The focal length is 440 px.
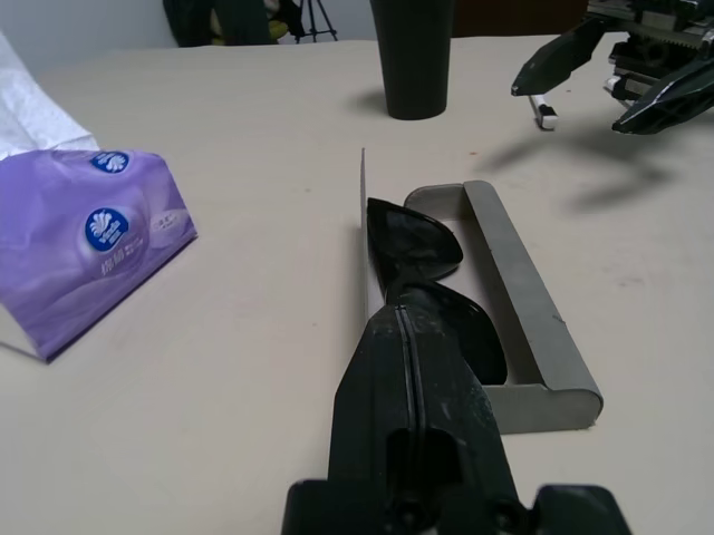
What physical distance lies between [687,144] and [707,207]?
9.3cm

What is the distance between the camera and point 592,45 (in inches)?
11.01

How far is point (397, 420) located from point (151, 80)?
78.5 cm

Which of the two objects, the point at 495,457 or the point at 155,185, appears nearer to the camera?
the point at 495,457

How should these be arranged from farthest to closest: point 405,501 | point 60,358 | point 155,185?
1. point 155,185
2. point 60,358
3. point 405,501

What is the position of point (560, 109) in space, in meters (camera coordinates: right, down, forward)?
(0.188, -0.151, 0.402)

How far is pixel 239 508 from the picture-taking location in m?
0.153

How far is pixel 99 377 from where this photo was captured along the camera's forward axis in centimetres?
20.9

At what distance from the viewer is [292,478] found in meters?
0.159

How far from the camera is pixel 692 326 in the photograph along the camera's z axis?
19.1 centimetres

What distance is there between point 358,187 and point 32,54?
4.296 feet

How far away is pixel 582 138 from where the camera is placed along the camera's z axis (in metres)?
0.350

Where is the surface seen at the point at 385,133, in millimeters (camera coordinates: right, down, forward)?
(26, -130, 407)

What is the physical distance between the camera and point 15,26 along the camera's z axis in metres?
1.114

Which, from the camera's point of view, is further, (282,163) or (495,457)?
(282,163)

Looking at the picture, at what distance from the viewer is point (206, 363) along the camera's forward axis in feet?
0.683

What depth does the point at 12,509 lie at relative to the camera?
0.162 m

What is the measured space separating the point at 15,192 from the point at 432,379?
0.231 meters

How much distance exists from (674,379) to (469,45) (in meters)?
0.593

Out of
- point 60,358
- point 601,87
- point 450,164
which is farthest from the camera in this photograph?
point 601,87

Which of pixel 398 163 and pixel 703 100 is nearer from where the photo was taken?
pixel 703 100

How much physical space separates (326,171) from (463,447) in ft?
1.009

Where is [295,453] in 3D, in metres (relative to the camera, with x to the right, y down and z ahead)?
(-0.024, 0.069, 0.167)
